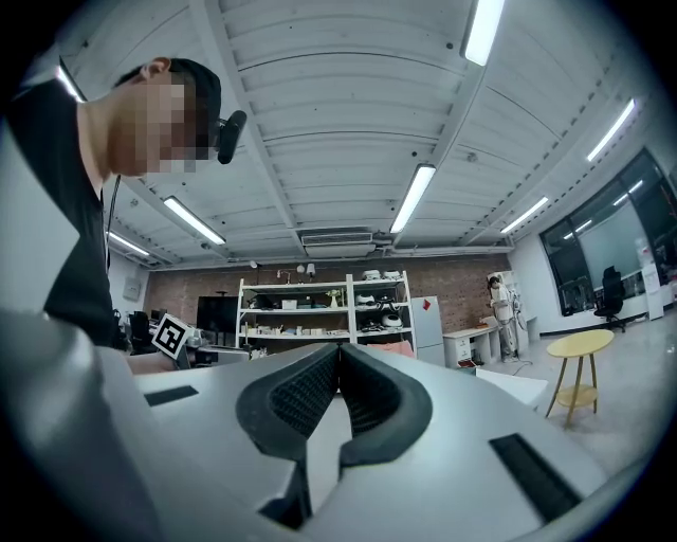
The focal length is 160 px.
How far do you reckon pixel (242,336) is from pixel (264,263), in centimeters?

About 174.6 centimeters

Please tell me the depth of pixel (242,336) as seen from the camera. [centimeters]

About 239.4 centimeters

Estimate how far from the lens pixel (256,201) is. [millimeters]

About 2159 millimeters

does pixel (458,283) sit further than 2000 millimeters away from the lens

Yes

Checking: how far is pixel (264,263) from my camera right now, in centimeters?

About 357.4 centimeters

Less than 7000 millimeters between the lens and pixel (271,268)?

Yes

